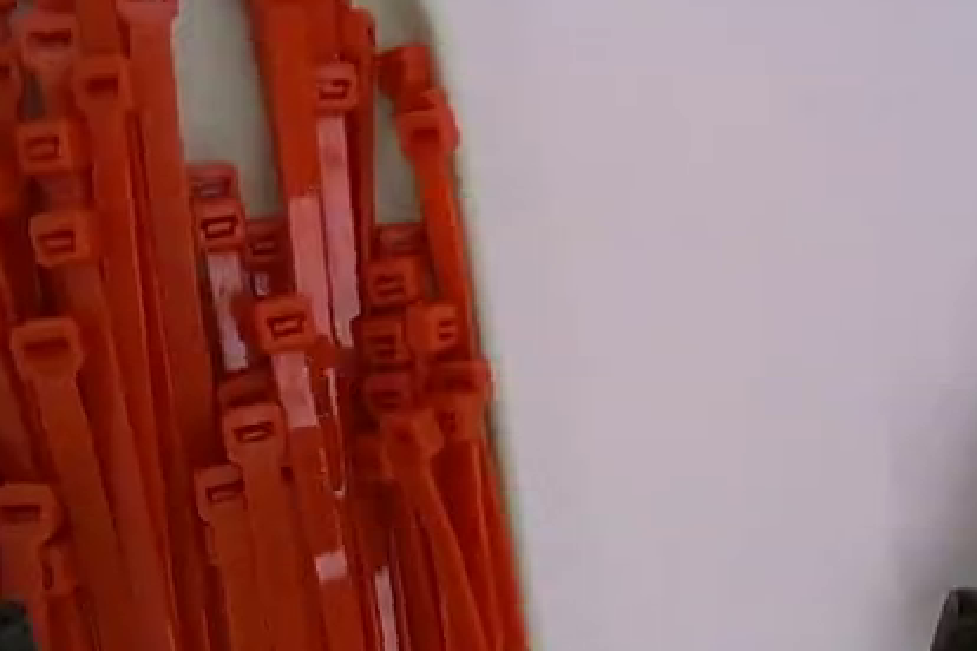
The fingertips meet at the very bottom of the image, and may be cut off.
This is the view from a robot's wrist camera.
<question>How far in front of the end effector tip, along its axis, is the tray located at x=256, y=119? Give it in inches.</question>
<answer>Estimated 3.5 in.</answer>
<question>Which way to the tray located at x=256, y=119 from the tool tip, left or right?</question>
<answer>My answer: left.</answer>
